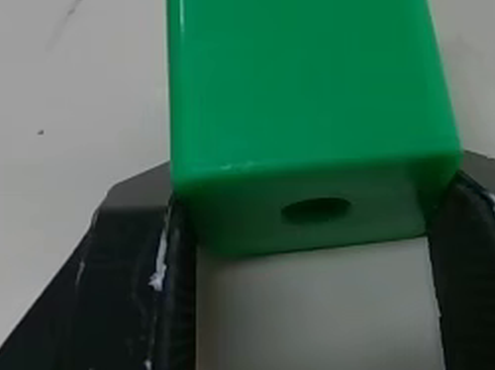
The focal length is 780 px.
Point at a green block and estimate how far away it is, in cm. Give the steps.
Position in the image: (315, 135)
Endpoints: (170, 105), (442, 76)
Span in the image = √((442 − 170)² + (105 − 76)²) = 274 px
True span ≈ 2.8 cm
Depth = focal length × true span ÷ span in the image = 780 × 2.8 ÷ 274 = 8.0 cm
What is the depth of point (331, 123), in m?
0.08
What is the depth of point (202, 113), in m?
0.08
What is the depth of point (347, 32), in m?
0.08
